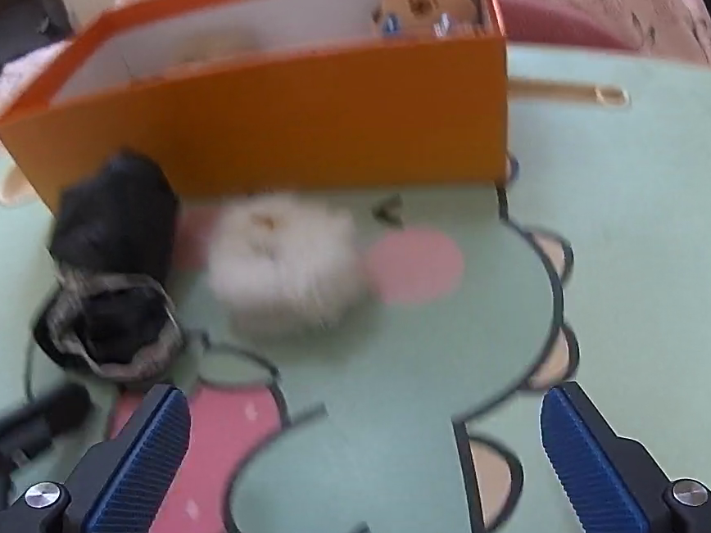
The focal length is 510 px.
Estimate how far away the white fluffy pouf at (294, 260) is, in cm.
16.8
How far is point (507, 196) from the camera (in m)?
0.195
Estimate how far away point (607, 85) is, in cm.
23.8
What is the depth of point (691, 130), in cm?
20.7
